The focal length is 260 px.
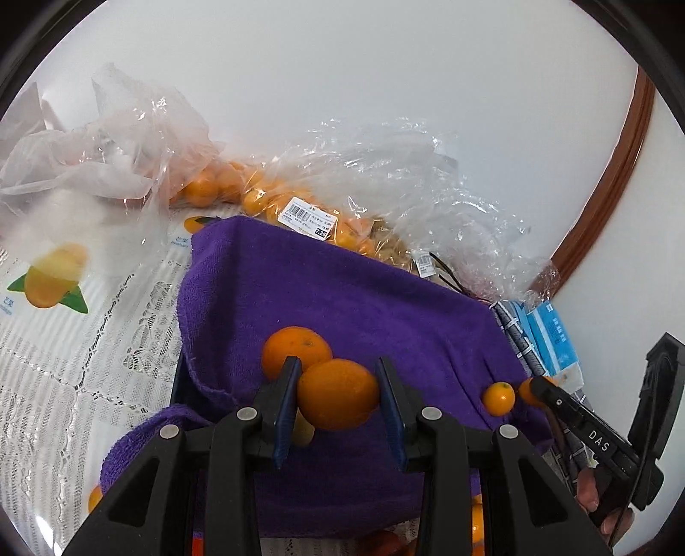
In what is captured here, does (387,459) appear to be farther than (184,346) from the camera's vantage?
Yes

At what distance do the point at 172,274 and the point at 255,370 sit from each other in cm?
10.0

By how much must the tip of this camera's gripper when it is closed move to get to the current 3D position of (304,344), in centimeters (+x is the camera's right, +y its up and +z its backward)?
(-1.8, 0.9, -1.0)

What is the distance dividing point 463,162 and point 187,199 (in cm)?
40.1

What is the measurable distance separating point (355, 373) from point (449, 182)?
372mm

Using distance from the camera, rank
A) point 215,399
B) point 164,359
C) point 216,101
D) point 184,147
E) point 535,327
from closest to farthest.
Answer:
point 215,399 < point 164,359 < point 184,147 < point 216,101 < point 535,327

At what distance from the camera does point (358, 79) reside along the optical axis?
0.844 ft

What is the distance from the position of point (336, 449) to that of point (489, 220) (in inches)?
15.03

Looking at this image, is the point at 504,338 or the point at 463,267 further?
the point at 463,267

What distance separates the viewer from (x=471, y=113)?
297 millimetres

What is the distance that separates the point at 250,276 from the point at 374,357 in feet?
0.371

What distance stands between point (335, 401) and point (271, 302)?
0.114 metres

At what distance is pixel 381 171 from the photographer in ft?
1.084

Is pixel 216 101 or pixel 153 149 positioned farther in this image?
pixel 216 101

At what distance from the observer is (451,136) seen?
0.323m

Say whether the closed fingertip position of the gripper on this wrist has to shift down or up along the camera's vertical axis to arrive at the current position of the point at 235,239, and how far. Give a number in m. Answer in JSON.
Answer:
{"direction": "up", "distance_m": 0.078}

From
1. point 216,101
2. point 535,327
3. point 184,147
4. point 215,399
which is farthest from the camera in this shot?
point 535,327

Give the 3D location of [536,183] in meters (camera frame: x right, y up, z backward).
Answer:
(0.402, 0.231, -0.384)

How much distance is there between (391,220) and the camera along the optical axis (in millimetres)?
337

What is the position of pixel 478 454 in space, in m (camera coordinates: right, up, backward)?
(0.044, -0.049, -0.063)

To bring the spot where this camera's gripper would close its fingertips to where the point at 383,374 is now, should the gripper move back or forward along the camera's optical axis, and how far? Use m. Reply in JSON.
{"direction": "back", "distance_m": 0.028}

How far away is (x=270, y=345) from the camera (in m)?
0.139

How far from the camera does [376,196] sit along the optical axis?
33.1 centimetres

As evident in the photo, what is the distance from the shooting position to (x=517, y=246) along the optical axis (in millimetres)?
483

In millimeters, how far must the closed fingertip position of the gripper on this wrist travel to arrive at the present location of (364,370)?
26

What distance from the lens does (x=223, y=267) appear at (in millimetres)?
159

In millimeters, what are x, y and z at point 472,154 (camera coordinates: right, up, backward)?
(219, 234, -345)
